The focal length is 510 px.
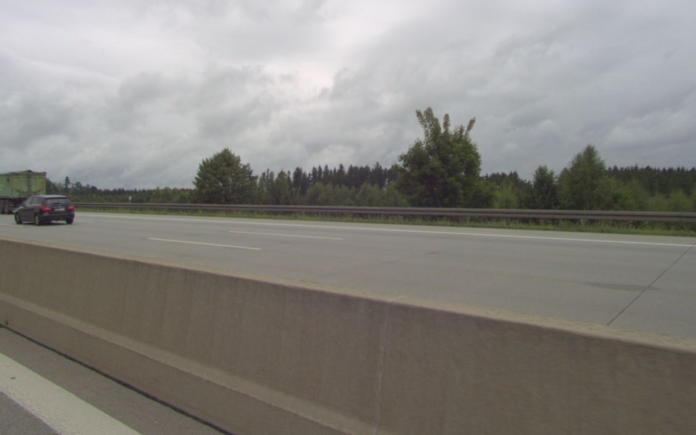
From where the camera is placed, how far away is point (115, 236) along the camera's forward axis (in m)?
19.9

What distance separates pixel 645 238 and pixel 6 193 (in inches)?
1712

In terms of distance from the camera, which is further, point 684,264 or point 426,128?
point 426,128

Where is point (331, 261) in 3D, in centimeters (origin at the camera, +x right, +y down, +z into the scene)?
(-40, 100, 1202)

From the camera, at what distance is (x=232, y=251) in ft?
46.8

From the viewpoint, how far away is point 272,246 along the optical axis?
50.1 feet

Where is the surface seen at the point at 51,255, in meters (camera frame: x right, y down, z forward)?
(-8.26, 1.05, 13.88)

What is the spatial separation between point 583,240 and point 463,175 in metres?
11.7

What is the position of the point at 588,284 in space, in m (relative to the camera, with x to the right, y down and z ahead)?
(4.09, 1.10, 8.94)

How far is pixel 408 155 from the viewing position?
28839 mm

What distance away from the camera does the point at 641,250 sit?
13528mm

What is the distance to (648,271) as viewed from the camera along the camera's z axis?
33.6 ft

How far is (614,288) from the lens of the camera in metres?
8.54

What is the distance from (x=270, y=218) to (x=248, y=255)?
1729 cm

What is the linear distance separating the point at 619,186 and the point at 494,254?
56.2 metres

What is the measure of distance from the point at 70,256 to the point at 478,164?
20863 mm

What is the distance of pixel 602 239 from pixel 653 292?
854 cm

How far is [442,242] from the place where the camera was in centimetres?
1593

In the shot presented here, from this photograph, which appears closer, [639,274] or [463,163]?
[639,274]

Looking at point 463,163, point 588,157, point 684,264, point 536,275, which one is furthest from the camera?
point 588,157

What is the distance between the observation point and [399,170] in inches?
1155

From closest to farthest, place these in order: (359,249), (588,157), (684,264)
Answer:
(684,264)
(359,249)
(588,157)

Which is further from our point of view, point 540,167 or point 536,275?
point 540,167
